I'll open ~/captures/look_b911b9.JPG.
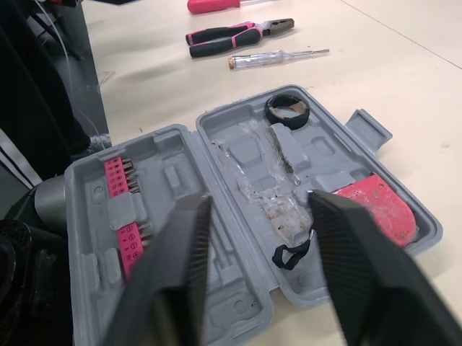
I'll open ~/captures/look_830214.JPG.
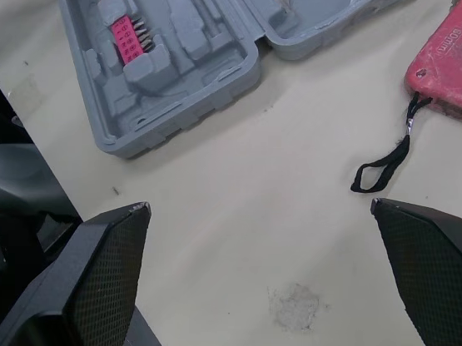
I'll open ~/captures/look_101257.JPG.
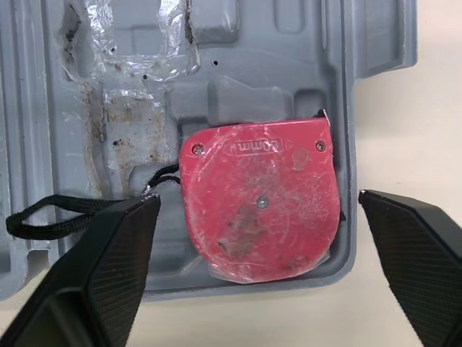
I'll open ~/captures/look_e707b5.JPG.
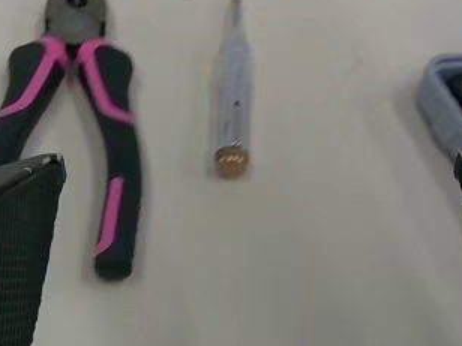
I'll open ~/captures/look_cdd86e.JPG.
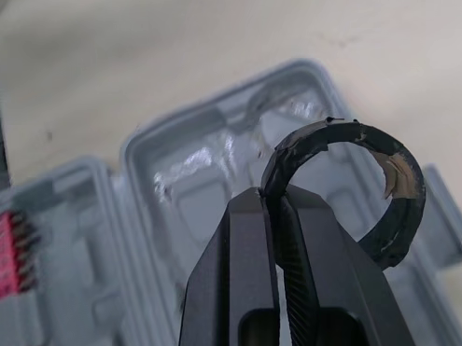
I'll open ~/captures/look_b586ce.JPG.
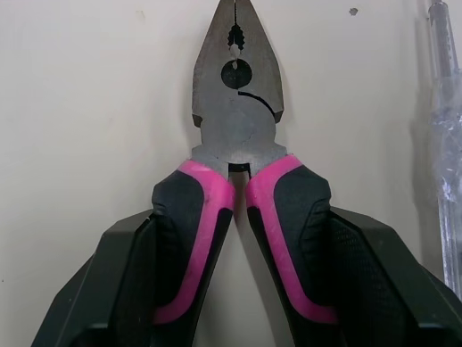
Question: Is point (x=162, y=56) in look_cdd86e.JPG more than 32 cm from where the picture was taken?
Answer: no

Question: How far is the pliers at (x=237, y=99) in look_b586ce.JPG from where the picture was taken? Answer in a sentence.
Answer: The camera is separated from the pliers at (x=237, y=99) in look_b586ce.JPG by 10.5 cm.

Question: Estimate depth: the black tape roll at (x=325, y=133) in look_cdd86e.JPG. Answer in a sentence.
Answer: The camera sees the black tape roll at (x=325, y=133) in look_cdd86e.JPG at a depth of 8.6 cm.

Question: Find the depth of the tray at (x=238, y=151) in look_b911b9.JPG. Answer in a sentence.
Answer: The distance between the lens and the tray at (x=238, y=151) in look_b911b9.JPG is 26.9 cm.

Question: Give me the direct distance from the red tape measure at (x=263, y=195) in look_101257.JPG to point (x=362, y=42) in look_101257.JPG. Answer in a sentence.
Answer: A straight line from the red tape measure at (x=263, y=195) in look_101257.JPG to point (x=362, y=42) in look_101257.JPG would be 7.1 cm long.

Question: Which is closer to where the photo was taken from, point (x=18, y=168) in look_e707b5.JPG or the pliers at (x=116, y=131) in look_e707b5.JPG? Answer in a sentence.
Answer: Of point (x=18, y=168) in look_e707b5.JPG and the pliers at (x=116, y=131) in look_e707b5.JPG, the one in front from the camera's view is point (x=18, y=168) in look_e707b5.JPG.

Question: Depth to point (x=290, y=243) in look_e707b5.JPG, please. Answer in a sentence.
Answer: Looking through the camera, point (x=290, y=243) in look_e707b5.JPG is about 21.5 cm away.

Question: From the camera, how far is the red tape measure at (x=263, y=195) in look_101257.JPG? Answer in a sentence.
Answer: Seen from the camera, the red tape measure at (x=263, y=195) in look_101257.JPG lies at a depth of 10.8 cm.

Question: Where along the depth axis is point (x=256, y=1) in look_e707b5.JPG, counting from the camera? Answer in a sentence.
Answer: Relative to the camera, point (x=256, y=1) in look_e707b5.JPG sits at a depth of 29.6 cm.

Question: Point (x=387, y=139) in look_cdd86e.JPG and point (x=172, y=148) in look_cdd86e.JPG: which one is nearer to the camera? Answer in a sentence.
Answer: Of the two, point (x=387, y=139) in look_cdd86e.JPG and point (x=172, y=148) in look_cdd86e.JPG, the one nearest the camera is point (x=387, y=139) in look_cdd86e.JPG.

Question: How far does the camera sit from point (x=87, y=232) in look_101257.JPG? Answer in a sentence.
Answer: The depth of point (x=87, y=232) in look_101257.JPG is 6.8 cm.

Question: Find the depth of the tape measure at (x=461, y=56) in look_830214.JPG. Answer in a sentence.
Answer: In camera coordinates, the tape measure at (x=461, y=56) in look_830214.JPG has a depth of 16.5 cm.

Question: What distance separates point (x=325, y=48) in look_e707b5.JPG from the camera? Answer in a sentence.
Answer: The camera depth at point (x=325, y=48) in look_e707b5.JPG is 28.4 cm.

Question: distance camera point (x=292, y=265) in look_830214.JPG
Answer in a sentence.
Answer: Looking through the camera, point (x=292, y=265) in look_830214.JPG is about 17.0 cm away.

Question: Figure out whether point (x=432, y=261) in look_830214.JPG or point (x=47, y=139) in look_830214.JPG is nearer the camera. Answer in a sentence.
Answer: Between point (x=47, y=139) in look_830214.JPG and point (x=432, y=261) in look_830214.JPG, the one more in the foreground is point (x=432, y=261) in look_830214.JPG.

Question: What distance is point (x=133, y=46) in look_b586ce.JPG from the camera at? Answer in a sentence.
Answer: The depth of point (x=133, y=46) in look_b586ce.JPG is 12.9 cm.

